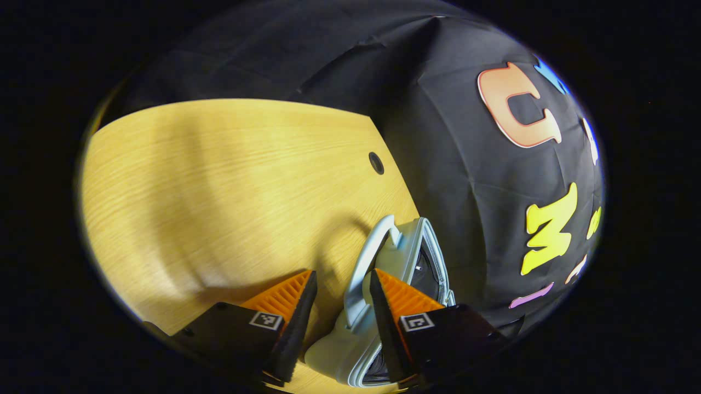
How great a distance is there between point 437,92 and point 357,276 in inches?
19.01

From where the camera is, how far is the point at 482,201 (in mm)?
369

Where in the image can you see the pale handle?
(363, 268)

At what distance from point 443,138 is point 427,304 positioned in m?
0.433

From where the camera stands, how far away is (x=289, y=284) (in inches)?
4.11

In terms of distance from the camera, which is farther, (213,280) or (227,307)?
(213,280)

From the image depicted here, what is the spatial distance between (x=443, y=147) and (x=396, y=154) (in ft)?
0.438

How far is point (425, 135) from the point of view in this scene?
38.6 cm

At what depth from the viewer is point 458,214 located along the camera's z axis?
418 mm

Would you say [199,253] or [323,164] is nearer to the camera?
[199,253]

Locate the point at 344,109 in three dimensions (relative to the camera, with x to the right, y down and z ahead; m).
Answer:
(-0.002, -0.331, 0.466)

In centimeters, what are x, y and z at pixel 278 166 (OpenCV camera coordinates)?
(-6.4, -4.2, 15.7)

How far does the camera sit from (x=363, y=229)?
238 millimetres

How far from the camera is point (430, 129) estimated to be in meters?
0.371

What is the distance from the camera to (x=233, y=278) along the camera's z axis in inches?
3.75

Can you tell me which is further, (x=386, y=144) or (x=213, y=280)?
(x=386, y=144)

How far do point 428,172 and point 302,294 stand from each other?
0.441 m

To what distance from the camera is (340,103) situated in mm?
456
